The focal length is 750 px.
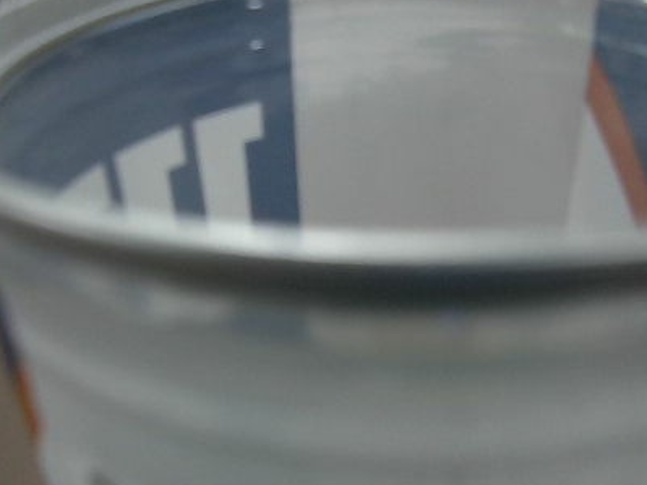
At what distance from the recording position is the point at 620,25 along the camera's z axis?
15.2cm

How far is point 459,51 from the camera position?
161mm

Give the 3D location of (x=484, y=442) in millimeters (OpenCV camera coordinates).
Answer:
(16, 20, 76)

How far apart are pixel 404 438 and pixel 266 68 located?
0.102 m

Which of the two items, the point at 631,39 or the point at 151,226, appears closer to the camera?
the point at 151,226

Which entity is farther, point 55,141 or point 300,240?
point 55,141

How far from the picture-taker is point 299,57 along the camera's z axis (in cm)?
15.9

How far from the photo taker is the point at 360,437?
74 mm

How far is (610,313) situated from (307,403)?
0.033 m

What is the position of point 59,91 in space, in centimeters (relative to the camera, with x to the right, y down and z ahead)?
(-4.6, -2.6, 13.2)

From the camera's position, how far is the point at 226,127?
0.154m

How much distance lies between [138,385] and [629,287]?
0.053 meters

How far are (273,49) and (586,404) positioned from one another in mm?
104

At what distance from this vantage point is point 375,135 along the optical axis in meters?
0.165

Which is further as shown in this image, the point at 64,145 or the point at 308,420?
the point at 64,145

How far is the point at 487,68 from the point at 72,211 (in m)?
0.107

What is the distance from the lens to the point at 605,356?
79mm

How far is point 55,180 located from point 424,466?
84mm

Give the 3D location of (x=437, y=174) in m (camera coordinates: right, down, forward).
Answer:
(0.025, -0.015, 0.168)

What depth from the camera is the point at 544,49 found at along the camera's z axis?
0.519ft

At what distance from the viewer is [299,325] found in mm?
73
